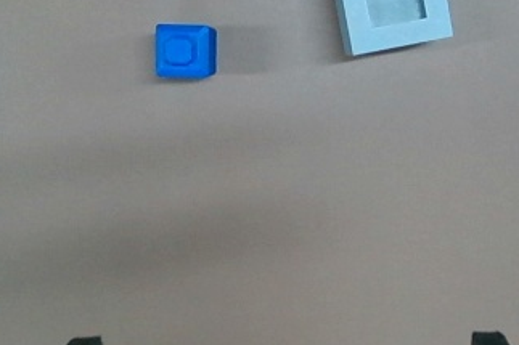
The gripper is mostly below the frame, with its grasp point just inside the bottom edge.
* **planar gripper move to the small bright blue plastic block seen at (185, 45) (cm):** left by 11.9, up by 6.7
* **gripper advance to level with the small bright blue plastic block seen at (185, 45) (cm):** 38.8
